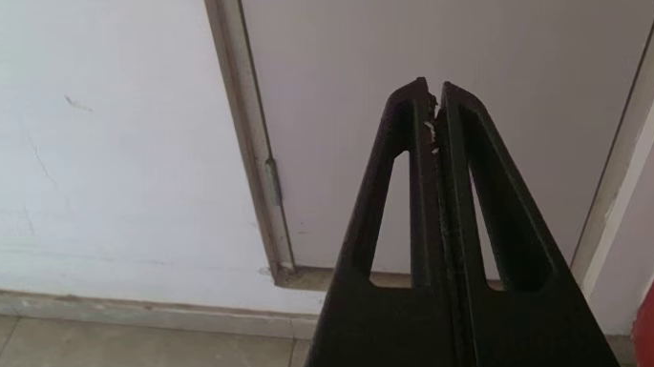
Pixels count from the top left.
Euclidean the spot at pixel [151, 361]–the spot at pixel [156, 38] (centimetres):
73.0
range to the spot at pixel [156, 38] (centimetres):
79.3
less depth (the spot at pixel [151, 361] vs the spot at pixel [212, 237]):
spot at pixel [212, 237]
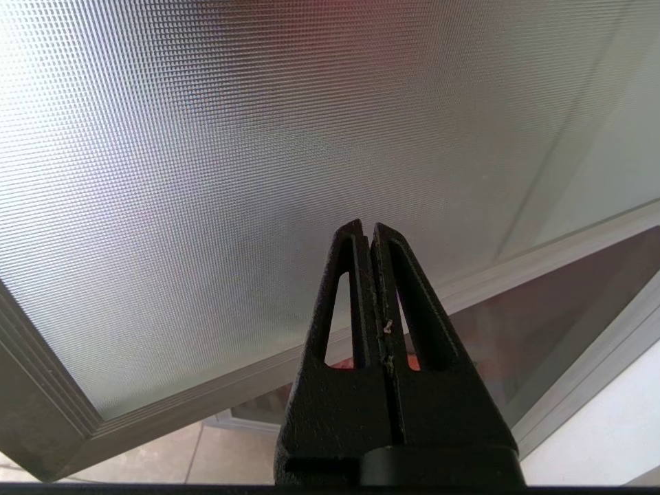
Euclidean the spot at pixel [639, 357]–the spot at pixel [620, 418] (centimetres):
9.4
range to the spot at pixel [623, 437] (centimetres):
60.2
less depth (the spot at pixel [560, 467] vs the spot at pixel [620, 418]):
spot at pixel [620, 418]
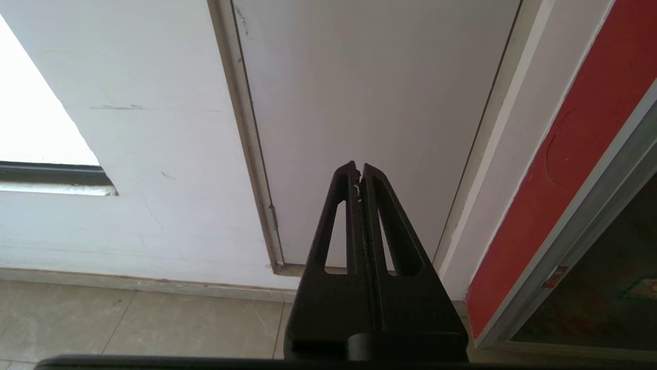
Euclidean the spot at pixel [246, 208]–the spot at pixel [450, 257] (centimetres):
61.4
range to the spot at pixel [433, 135] (centimetres):
75.9
less depth (the spot at pixel [542, 322] vs the spot at pixel [450, 257]):
spot at pixel [542, 322]
